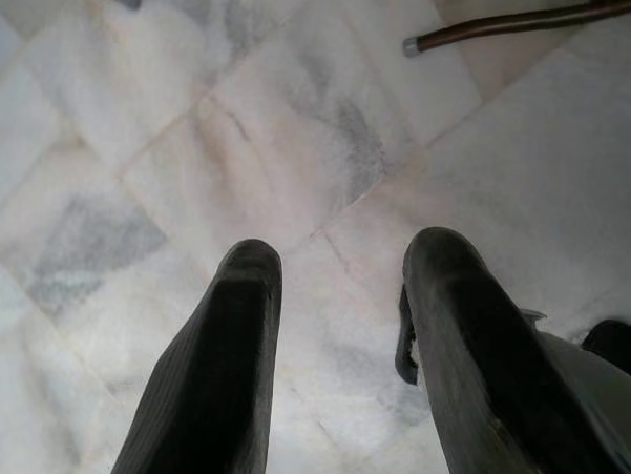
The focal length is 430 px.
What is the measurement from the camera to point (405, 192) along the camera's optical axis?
65.9cm

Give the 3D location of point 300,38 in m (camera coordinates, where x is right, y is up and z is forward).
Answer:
(-0.024, 0.314, 0.669)

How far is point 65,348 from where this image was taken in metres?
0.73

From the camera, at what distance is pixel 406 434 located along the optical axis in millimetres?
665

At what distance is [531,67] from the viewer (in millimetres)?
631

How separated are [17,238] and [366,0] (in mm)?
709

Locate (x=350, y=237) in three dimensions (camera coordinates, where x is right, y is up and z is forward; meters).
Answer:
(0.054, 0.000, 0.669)

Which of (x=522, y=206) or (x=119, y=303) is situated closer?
(x=522, y=206)

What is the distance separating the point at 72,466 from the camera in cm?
74.1

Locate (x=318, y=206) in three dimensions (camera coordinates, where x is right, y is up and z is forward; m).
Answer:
(0.004, 0.048, 0.674)

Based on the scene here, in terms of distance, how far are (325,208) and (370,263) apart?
110 mm

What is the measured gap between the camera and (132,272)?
0.71 meters

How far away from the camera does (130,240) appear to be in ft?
2.33

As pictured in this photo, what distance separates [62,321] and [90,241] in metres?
0.15

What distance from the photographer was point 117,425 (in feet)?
2.39

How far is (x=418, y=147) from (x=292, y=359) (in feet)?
1.27

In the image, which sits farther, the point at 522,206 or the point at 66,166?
the point at 66,166

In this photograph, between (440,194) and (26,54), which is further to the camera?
(26,54)

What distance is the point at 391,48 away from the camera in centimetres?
65.4

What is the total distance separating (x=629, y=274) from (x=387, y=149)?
1.315ft

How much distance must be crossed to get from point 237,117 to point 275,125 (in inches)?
2.51
